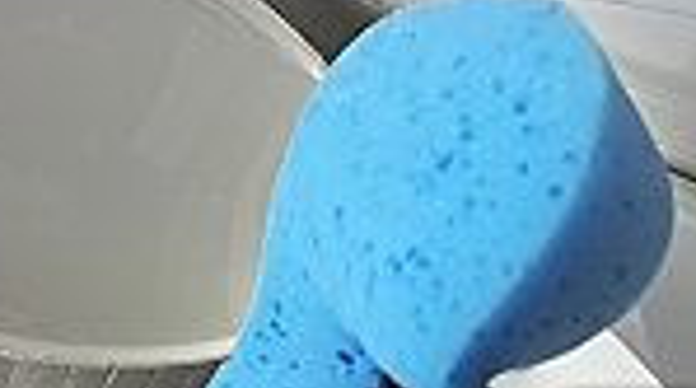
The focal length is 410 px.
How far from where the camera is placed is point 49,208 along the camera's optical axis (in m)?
0.36

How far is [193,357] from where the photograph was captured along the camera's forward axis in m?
0.42

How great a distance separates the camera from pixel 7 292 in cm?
35.5

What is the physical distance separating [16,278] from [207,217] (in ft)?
0.55

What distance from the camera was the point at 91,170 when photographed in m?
0.37

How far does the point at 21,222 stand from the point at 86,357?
13.8 cm

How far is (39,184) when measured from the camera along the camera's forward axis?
1.153ft

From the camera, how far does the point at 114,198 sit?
38.0 centimetres

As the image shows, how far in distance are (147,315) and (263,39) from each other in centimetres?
29.4

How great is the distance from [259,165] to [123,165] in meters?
0.12

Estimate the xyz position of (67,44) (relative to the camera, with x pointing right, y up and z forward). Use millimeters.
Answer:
(-226, 120, 328)

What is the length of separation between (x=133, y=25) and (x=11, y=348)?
0.985 ft

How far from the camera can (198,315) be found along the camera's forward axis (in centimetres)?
43.4

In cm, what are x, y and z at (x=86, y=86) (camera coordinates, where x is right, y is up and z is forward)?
(-22.1, 9.1, 34.5)

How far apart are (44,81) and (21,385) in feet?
1.99

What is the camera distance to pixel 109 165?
37.2 centimetres

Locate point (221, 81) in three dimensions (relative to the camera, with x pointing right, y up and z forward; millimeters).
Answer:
(-116, 103, 377)

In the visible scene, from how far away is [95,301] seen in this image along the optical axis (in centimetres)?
38.7
